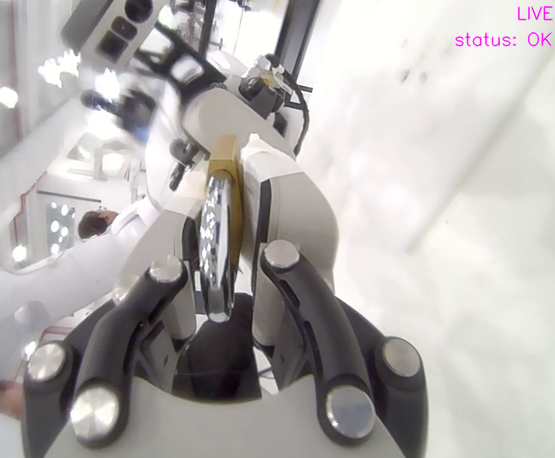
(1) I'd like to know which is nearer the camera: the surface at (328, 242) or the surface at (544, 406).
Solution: The surface at (328, 242).
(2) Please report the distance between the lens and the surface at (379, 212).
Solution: Approx. 31.9 centimetres.
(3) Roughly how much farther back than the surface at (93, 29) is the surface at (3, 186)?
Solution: Approx. 420.0 centimetres.
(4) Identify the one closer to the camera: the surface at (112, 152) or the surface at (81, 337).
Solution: The surface at (81, 337).
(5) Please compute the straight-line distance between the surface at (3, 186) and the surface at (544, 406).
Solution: Approx. 591.3 centimetres.
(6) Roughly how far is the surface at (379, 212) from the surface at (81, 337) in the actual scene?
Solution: Approx. 28.1 centimetres.
